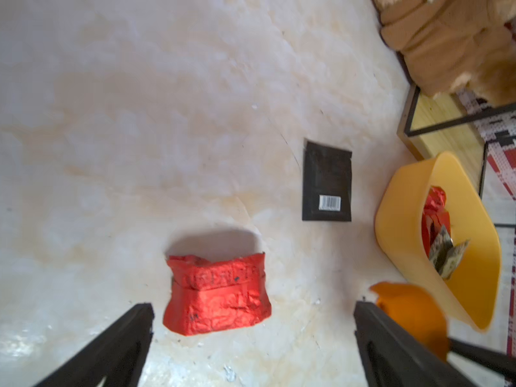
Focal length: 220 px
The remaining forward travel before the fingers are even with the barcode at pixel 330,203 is 7 inches.
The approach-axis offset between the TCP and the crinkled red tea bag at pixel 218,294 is 2 inches.
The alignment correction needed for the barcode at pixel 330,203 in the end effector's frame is 4 inches right and 2 inches down.
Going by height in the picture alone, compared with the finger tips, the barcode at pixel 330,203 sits higher.
